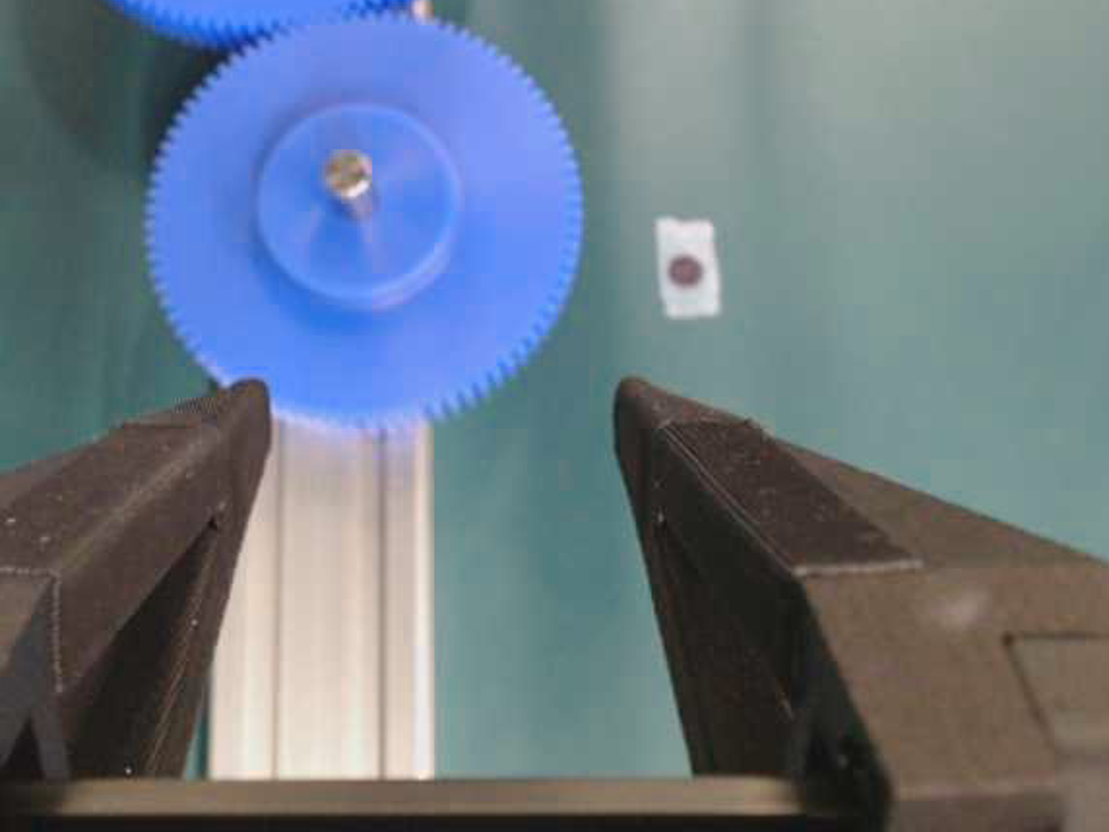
the small gear at <365, 202> physical width: 12.0cm
